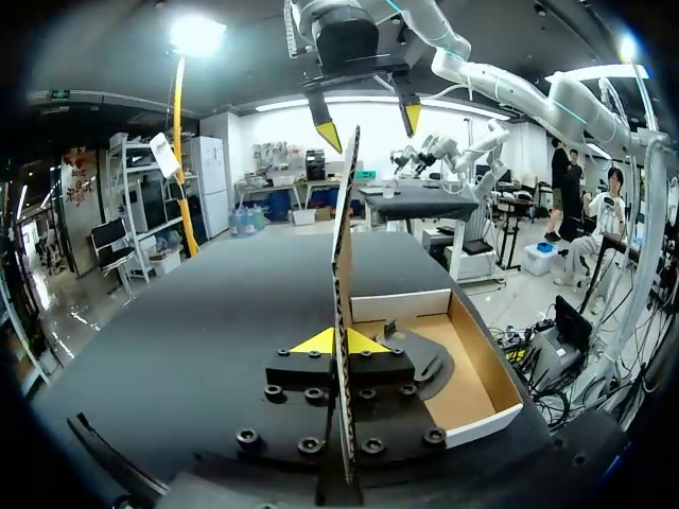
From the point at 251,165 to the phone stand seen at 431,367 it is 5.29 m.
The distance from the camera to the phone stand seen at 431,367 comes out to 0.18 m.
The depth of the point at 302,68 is 3.36 m.
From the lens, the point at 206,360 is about 0.22 m away.
